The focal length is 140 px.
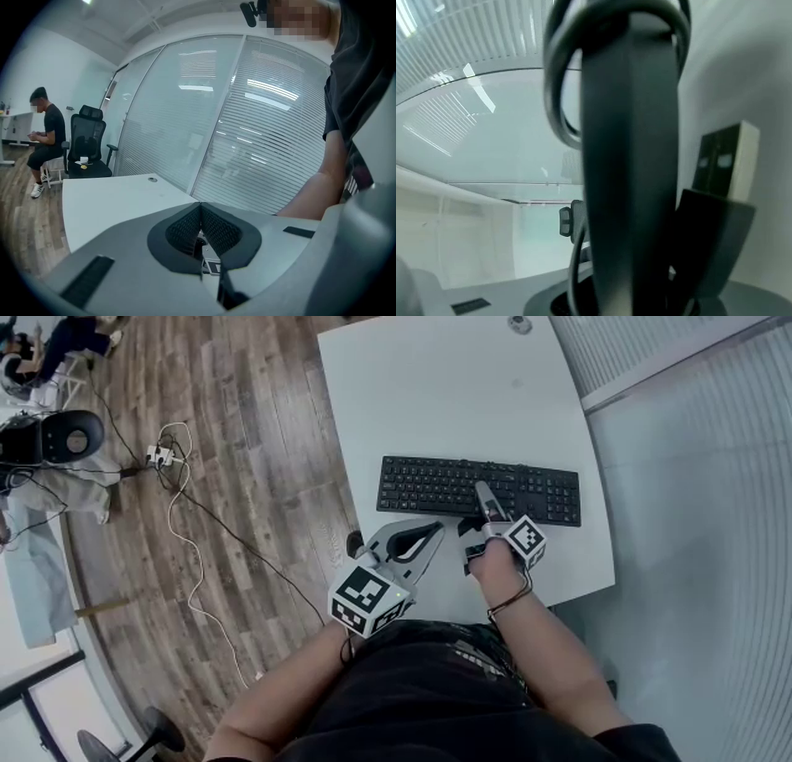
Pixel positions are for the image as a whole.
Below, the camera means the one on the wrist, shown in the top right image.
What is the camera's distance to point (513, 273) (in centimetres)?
239.6

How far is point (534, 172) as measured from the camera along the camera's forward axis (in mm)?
1004

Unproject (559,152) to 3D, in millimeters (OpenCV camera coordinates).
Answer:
(-168, -27, 721)

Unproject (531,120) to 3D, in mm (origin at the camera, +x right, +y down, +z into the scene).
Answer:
(-210, -130, 487)

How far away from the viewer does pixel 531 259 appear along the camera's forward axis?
2.552m

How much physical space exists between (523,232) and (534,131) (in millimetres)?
3139

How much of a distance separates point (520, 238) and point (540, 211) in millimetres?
756

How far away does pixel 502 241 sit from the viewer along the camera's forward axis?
270.5 centimetres

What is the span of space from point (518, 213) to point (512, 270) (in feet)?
4.244

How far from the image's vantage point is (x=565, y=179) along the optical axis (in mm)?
1187

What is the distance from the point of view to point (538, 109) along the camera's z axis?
0.443 m

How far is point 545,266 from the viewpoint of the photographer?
2496mm

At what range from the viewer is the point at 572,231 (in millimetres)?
1509

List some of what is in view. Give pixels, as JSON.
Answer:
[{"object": "USB plug", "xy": [726, 157]}, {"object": "keyboard", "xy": [628, 135]}]

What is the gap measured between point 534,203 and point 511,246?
112.0cm

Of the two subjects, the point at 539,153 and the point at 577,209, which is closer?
the point at 539,153

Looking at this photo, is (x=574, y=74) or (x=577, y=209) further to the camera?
(x=577, y=209)
